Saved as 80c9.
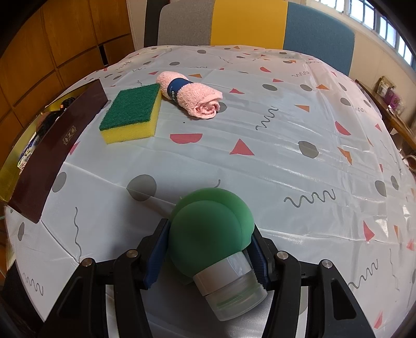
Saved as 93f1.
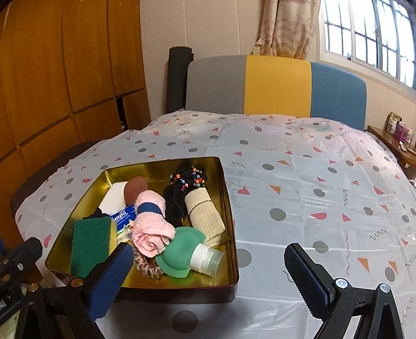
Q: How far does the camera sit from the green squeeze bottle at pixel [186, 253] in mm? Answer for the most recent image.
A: 197 millimetres
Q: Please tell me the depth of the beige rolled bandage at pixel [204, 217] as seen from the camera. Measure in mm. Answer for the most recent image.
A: 251 millimetres
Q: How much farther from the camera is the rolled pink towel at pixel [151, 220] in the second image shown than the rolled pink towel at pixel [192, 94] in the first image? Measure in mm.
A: 28 millimetres
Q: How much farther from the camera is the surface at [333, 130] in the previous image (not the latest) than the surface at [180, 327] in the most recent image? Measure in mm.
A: 45 millimetres
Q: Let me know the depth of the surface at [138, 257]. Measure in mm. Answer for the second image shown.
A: 212 millimetres
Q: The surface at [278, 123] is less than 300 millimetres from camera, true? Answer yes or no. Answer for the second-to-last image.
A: Yes
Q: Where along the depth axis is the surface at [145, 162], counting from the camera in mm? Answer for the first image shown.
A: 157 millimetres
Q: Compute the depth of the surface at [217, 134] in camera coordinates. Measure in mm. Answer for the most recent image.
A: 628 millimetres
